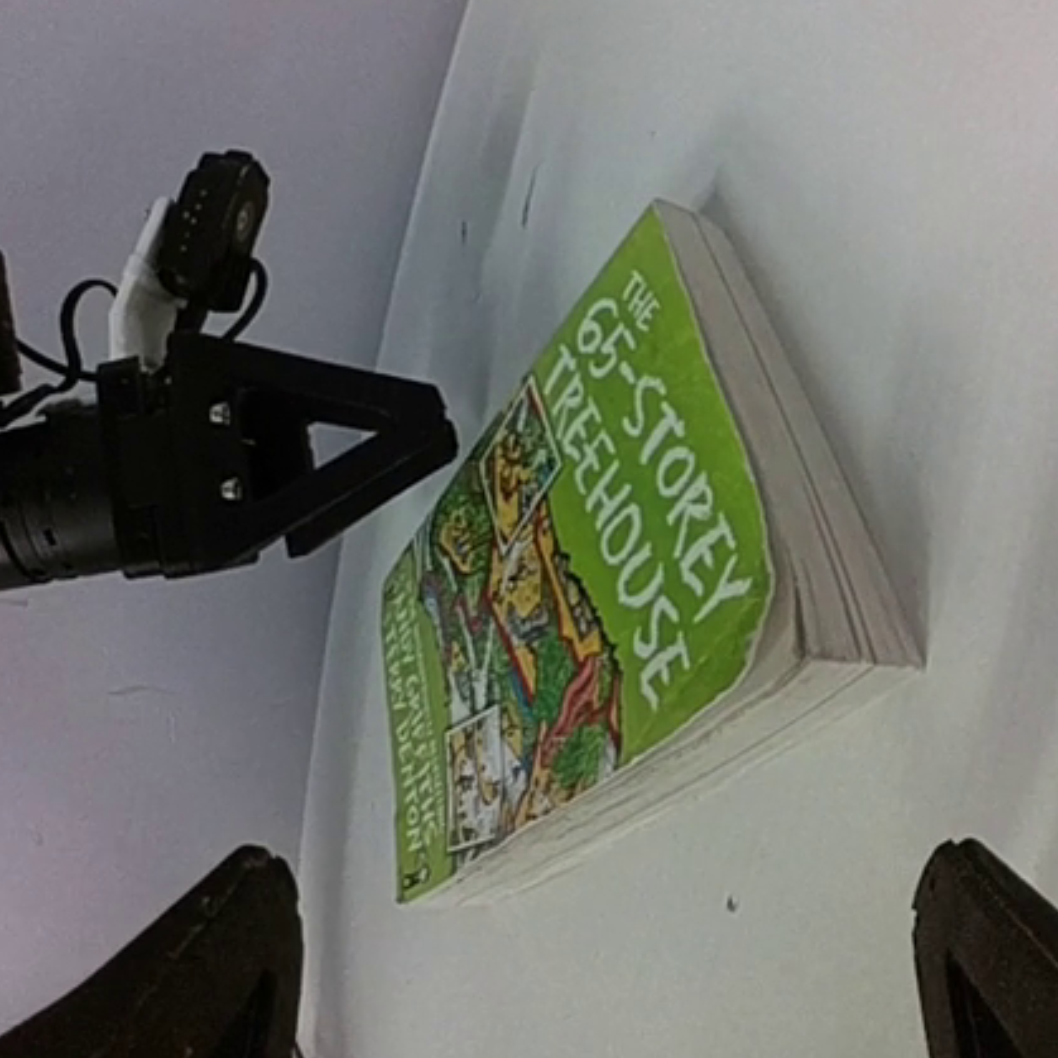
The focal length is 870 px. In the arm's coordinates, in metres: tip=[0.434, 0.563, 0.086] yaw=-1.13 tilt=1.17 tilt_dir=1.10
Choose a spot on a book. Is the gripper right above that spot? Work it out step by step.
Book: pixel (642, 592)
Spot straight below the gripper: (990, 827)
Error right in the picture ≈ -0.062 m
Error up in the picture ≈ 0.053 m
Picture right, in the arm's axes = (cos(yaw), sin(yaw)) = (cos(-1.13), sin(-1.13)) = (0.427, -0.904)
Picture up, in the arm's axes = (-sin(yaw), cos(yaw)) = (0.904, 0.427)
Move = error right × picture right + error up × picture up = -0.062 × (0.427, -0.904) + 0.053 × (0.904, 0.427) = (0.021, 0.079) m
Target = tip + move = (0.434, 0.563) + (0.021, 0.079) = (0.455, 0.642) m
Distance to move = √(0.021² + 0.079²) = 0.082 m
Lined up (within 0.02 m)? 0.082 ≥ 0.02, so no
